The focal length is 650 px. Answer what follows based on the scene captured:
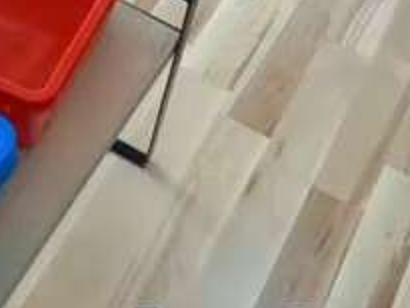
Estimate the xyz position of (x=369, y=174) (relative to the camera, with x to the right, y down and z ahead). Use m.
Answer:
(0.126, 0.017, 0.509)

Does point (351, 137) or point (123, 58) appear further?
point (351, 137)

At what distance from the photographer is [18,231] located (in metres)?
0.28

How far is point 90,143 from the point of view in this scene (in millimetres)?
307

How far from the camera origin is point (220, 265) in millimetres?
447

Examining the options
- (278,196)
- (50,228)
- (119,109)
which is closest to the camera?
(50,228)

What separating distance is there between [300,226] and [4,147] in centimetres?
29.7

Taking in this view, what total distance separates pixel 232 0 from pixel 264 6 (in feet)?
0.09

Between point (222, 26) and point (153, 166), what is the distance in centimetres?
14.6

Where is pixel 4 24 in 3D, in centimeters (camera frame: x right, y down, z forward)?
(-9.8, -6.2, 32.0)

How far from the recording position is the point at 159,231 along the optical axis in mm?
450

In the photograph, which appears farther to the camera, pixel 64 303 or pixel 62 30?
pixel 64 303

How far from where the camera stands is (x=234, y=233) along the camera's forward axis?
0.46 m

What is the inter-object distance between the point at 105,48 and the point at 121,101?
0.03 m

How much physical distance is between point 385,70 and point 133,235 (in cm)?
26.4

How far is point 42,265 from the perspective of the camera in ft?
1.38

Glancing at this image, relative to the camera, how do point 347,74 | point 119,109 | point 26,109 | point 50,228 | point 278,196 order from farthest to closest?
point 347,74 → point 278,196 → point 119,109 → point 50,228 → point 26,109

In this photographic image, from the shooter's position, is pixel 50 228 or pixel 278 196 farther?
pixel 278 196

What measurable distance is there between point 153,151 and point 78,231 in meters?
0.08

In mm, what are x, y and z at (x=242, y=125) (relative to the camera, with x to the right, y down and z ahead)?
(29, -21, 507)

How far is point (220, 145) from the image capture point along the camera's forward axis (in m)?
0.49

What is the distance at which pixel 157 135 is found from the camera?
1.578 feet

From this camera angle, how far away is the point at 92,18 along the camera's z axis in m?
0.26
